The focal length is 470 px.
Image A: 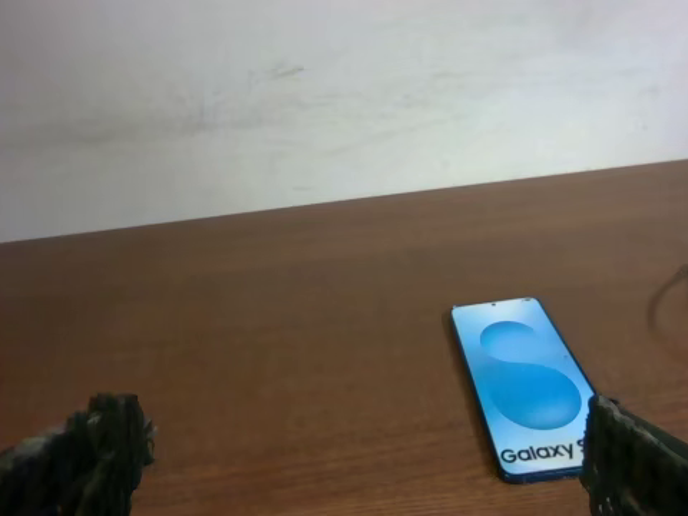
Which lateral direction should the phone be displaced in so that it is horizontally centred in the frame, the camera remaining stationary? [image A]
left
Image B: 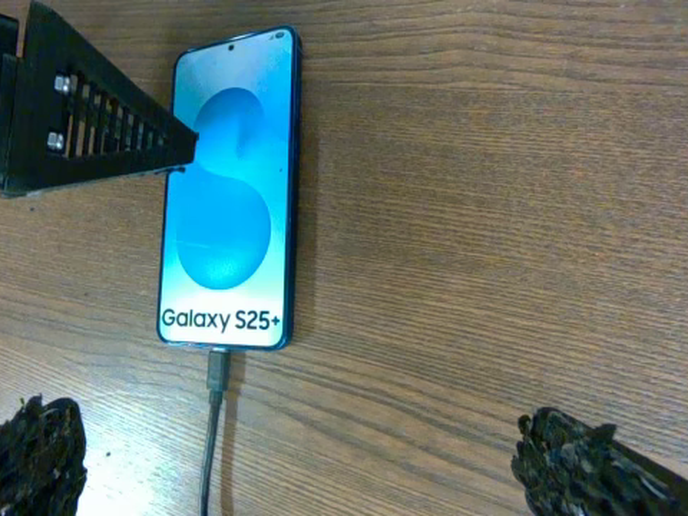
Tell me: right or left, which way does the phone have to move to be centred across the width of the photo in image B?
right
